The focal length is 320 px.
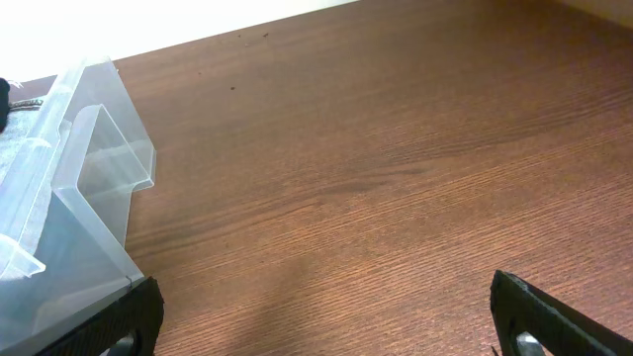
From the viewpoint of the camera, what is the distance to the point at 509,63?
0.392m

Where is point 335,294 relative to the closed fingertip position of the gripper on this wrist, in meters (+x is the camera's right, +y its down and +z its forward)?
(0.016, 0.048, 0.131)

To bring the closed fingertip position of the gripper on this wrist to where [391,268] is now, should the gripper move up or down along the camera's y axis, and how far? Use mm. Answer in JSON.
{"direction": "down", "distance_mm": 32}

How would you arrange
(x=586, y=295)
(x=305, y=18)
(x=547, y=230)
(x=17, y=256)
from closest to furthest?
(x=17, y=256), (x=586, y=295), (x=547, y=230), (x=305, y=18)

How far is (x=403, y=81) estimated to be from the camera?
0.393 m

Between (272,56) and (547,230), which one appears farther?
(272,56)

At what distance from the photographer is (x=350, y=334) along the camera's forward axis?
20.6 centimetres

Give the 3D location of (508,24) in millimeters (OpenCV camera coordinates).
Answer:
(282, -220, 459)

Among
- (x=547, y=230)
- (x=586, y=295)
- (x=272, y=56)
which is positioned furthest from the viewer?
(x=272, y=56)

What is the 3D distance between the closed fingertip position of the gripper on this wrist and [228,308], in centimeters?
15.8

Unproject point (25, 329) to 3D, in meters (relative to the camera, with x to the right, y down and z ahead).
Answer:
(-0.139, 0.074, 0.153)

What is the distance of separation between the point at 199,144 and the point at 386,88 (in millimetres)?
227

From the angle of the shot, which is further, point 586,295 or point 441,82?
point 441,82

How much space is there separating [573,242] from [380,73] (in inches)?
10.76

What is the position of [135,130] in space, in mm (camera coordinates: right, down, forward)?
(-177, -46, 316)

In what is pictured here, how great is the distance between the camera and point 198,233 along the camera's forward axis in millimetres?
275

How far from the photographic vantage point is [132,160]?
11.92 inches

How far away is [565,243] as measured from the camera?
0.230 metres

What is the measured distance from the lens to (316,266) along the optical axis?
0.241 metres

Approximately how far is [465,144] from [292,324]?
227 mm

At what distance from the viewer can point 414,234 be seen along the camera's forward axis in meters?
0.250

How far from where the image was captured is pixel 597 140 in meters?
0.292

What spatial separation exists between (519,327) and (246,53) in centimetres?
49.4

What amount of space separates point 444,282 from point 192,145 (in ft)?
0.929

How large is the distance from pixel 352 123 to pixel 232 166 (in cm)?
13.5

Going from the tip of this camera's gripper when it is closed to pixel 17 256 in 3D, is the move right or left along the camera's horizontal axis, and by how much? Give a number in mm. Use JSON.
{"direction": "left", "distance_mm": 122}
